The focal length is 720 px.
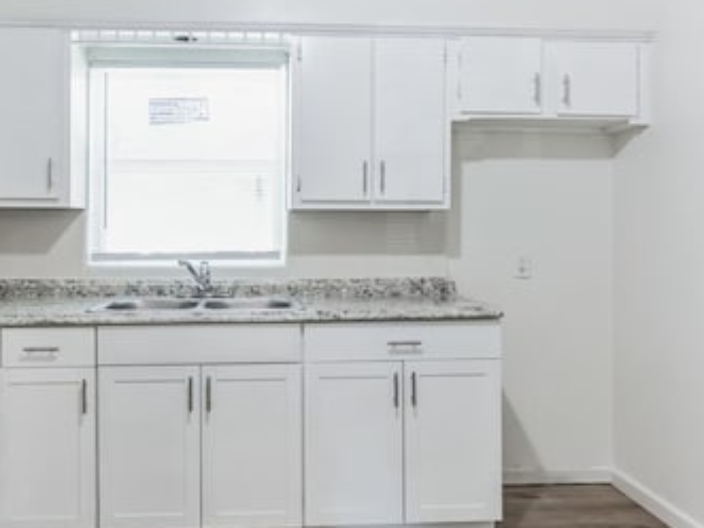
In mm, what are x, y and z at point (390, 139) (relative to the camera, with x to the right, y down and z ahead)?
(166, -567, 3311)

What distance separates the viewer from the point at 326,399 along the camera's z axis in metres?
2.93

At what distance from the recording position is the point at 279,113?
11.8 ft

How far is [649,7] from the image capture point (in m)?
3.51

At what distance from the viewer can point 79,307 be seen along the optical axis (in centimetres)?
307

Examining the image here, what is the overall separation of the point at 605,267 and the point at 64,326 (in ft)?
8.64

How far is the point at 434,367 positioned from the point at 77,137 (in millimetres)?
1905

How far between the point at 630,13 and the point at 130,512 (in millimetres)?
3142

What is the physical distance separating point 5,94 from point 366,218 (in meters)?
1.76

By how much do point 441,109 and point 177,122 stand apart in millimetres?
1290

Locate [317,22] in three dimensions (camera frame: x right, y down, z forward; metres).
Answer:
(-0.16, -1.10, 3.28)

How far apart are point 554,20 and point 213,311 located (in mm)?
2078

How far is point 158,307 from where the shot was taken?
3.34 metres

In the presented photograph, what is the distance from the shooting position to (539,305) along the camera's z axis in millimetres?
3761

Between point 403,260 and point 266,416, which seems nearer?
point 266,416

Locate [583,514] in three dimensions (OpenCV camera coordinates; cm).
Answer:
(103, 112, 339)

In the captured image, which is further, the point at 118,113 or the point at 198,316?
the point at 118,113

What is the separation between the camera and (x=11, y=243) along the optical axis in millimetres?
3325

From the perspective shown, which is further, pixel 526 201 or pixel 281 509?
pixel 526 201

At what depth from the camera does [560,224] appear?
377cm

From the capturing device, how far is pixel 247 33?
3.27 m
